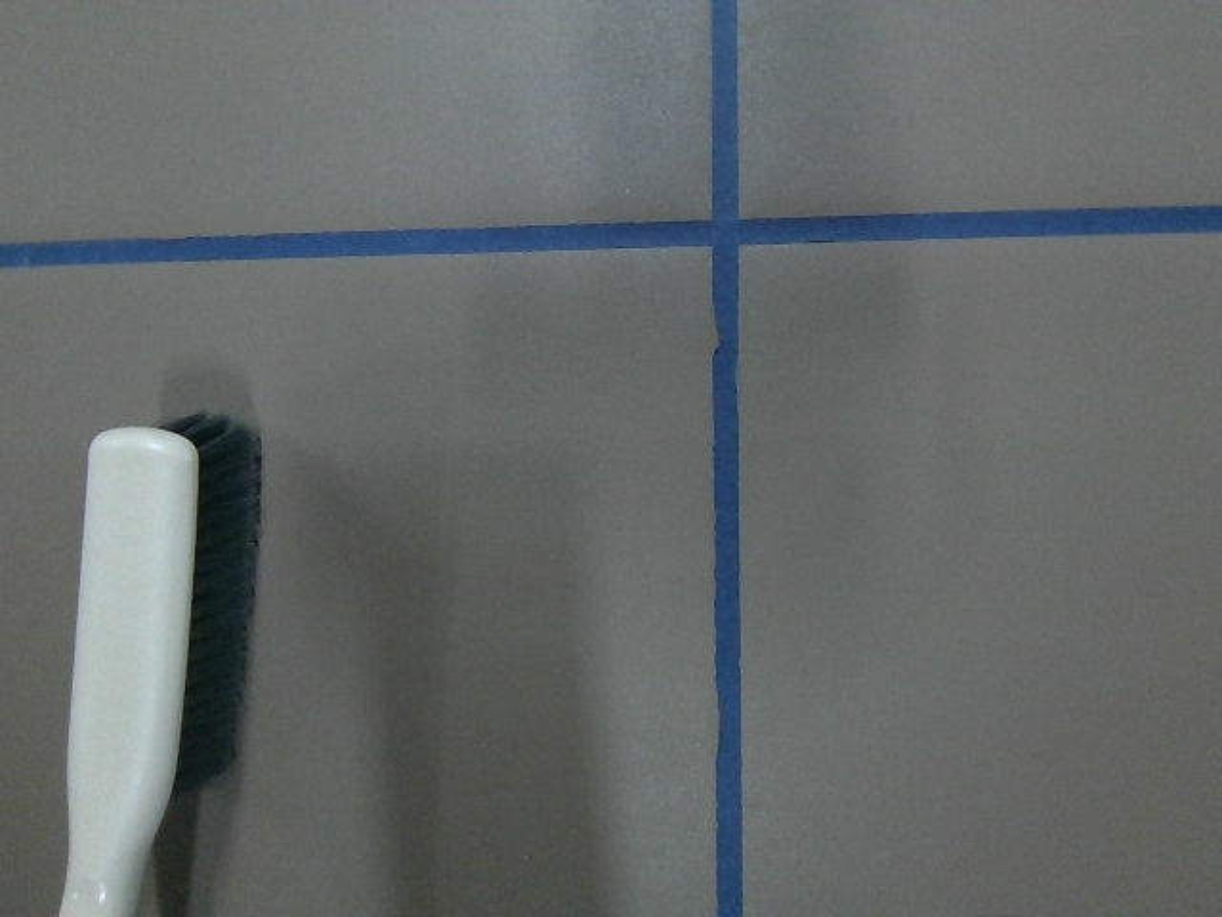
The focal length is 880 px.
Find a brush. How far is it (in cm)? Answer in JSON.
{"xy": [172, 491], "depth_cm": 30.9}
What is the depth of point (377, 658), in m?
0.359
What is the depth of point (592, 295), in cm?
35.0
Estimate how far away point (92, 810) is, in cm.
30.9
